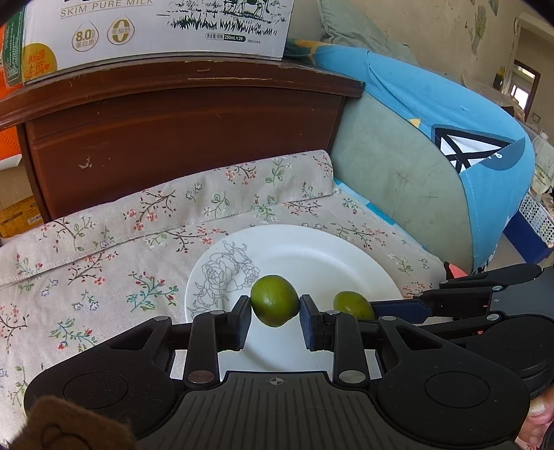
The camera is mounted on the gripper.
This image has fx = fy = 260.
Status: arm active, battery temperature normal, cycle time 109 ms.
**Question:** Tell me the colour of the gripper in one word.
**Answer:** Black

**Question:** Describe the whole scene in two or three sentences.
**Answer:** A black gripper holds a round green fruit above a white plate, with another green fruit behind it. The plate rests on a pale cloth with a floral print. Behind it are a dark brown wooden piece with a white box on top, and a blue and grey padded shape to the right.

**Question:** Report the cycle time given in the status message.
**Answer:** 109 ms

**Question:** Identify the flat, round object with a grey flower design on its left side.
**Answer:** It is a white plate.

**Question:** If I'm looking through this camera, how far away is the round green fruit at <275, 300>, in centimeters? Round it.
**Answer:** 14 cm

